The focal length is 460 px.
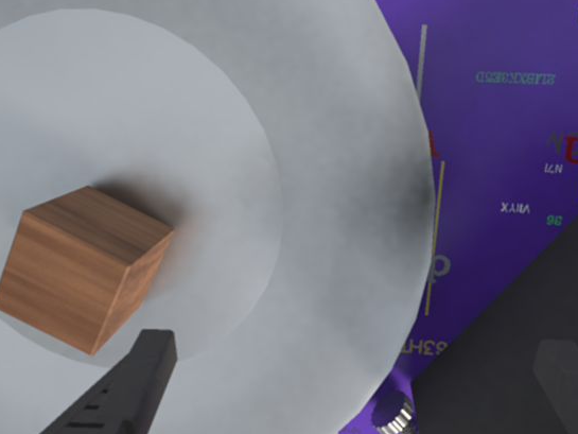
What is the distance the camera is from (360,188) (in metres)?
0.168

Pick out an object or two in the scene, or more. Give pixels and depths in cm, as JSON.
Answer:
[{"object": "plate", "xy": [192, 132], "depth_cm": 18.1}, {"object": "bolt", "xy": [397, 418], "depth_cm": 18.9}, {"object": "cube", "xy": [81, 266], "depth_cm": 15.9}]

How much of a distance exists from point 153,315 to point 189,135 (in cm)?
8.2

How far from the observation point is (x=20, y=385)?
0.221 m

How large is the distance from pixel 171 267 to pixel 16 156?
78 mm

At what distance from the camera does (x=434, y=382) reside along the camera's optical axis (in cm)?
18.7

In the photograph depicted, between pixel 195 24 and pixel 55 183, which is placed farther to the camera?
pixel 55 183

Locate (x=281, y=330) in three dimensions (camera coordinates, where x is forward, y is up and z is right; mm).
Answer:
(196, -48, -3)

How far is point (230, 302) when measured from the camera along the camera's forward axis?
0.200 m

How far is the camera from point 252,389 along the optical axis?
0.664 feet

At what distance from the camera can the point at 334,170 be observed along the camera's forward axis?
0.170 m

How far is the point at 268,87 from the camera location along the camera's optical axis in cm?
16.9

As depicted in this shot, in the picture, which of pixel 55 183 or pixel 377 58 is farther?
pixel 55 183

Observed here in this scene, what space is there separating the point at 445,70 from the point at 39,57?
0.156 metres

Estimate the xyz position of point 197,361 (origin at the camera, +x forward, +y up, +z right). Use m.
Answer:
(0.210, -0.064, -0.040)

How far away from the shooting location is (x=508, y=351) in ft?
0.521

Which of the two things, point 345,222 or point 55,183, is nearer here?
point 345,222

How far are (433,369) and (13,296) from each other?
0.535 feet
